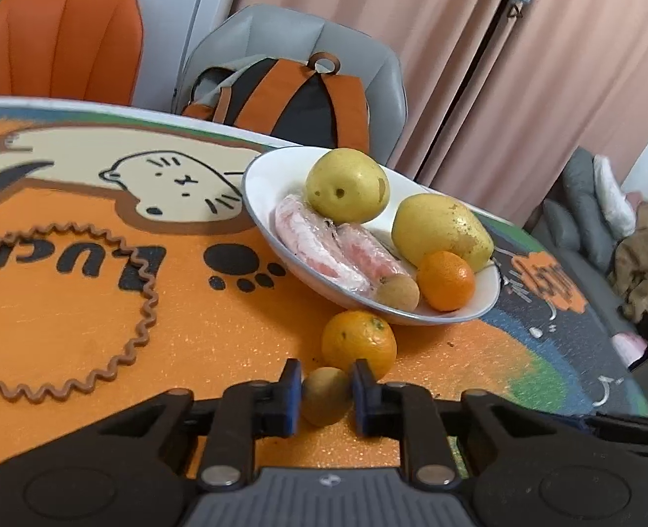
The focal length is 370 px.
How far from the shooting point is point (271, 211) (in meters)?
0.24

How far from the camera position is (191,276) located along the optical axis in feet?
0.69

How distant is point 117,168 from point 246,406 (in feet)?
0.88

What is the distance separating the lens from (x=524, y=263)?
0.42 meters

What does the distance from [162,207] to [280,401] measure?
20.2cm

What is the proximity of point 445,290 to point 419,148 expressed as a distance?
146.0 cm

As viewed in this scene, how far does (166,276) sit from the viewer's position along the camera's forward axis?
0.20 metres

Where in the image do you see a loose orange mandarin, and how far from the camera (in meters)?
(358, 343), 0.176 meters

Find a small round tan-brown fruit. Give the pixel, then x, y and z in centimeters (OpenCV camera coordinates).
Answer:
[325, 395], at (0.0, 5.2, 13.7)

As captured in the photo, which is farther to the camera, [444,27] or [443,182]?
[443,182]

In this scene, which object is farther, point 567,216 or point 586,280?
point 567,216

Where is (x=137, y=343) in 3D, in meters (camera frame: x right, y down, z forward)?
(-0.092, 0.038, 0.161)

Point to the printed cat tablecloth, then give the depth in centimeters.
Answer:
[85,326], 15.7 centimeters

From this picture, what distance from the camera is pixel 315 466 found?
0.15m

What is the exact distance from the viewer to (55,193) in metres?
0.22

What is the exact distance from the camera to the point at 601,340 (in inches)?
14.08

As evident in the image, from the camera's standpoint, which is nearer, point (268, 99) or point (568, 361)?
point (568, 361)

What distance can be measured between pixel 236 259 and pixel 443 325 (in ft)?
0.51

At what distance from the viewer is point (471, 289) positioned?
0.24 meters

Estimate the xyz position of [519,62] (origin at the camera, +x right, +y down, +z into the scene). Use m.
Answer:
(0.860, -0.906, 1.285)
